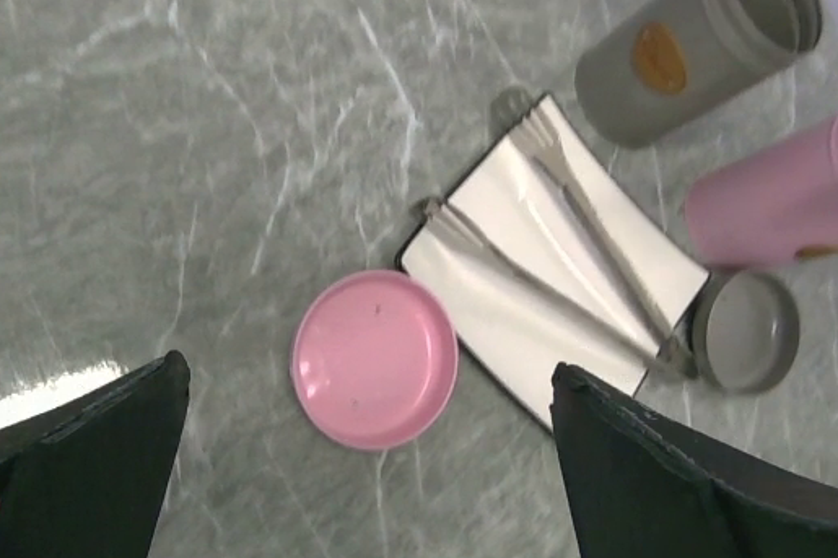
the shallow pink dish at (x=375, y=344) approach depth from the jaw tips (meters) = 0.165
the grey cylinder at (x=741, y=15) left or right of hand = right
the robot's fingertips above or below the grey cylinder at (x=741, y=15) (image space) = below
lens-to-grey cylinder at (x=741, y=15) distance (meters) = 0.428
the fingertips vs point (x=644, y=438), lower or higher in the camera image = higher
